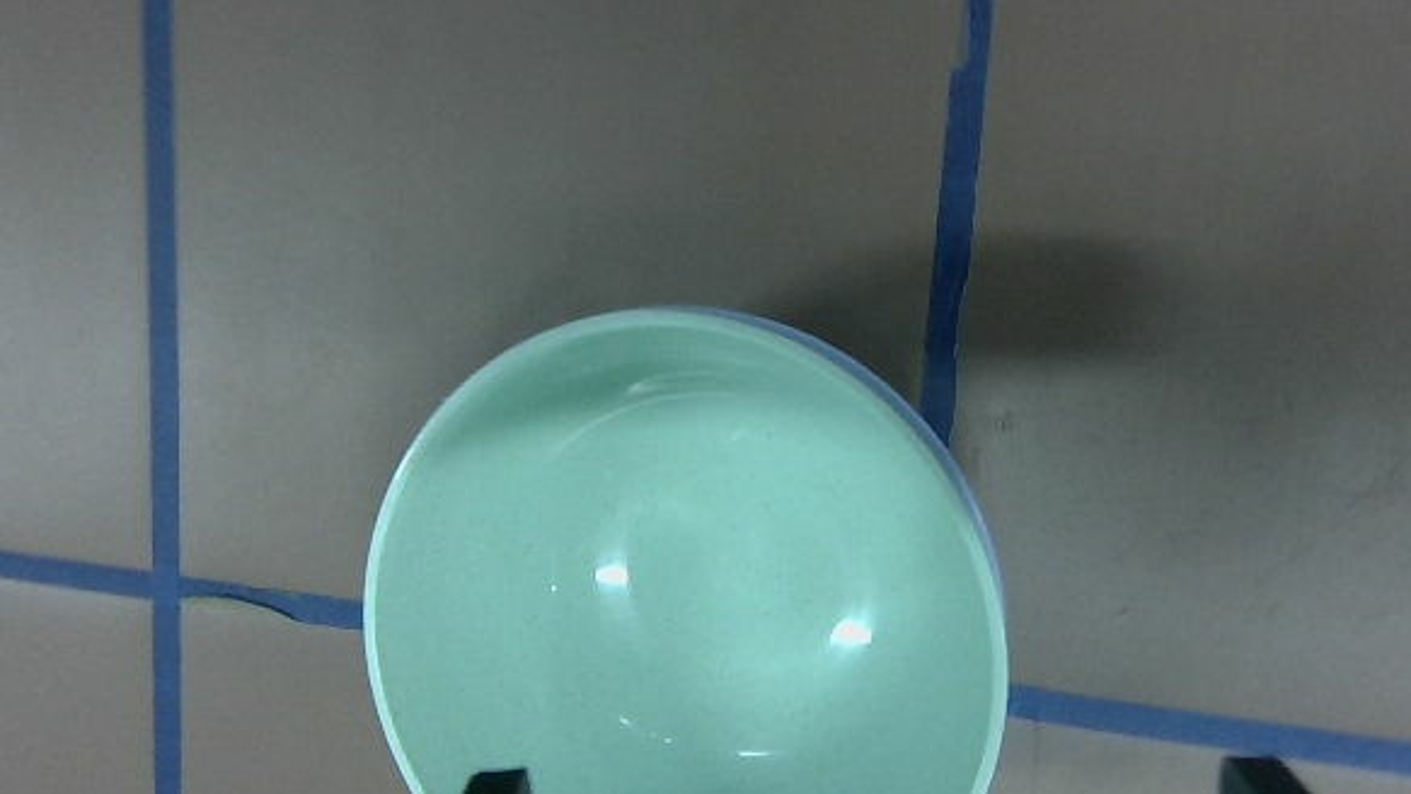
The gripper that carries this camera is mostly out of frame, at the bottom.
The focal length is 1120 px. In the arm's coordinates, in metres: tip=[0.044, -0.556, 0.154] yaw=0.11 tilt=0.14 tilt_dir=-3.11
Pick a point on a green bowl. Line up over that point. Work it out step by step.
Green bowl: at (681, 574)
Spot straight below the gripper: (903, 547)
Gap right in the picture: about -0.065 m
Gap up in the picture: about -0.013 m
Picture right, in the arm's axes = (cos(yaw), sin(yaw)) = (cos(0.11), sin(0.11)) = (0.994, 0.110)
Picture up, in the arm's axes = (-sin(yaw), cos(yaw)) = (-0.110, 0.994)
Move = gap right * picture right + gap up * picture up = -0.065 * (0.994, 0.110) + (-0.013) * (-0.110, 0.994) = (-0.063, -0.020) m
Goal = tip + move = (0.044, -0.556) + (-0.063, -0.020) = (-0.019, -0.576) m
Distance to move = sqrt((-0.063)^2 + (-0.020)^2) = 0.066 m
Already lined up (within 0.02 m)? 0.066 >= 0.02, so no
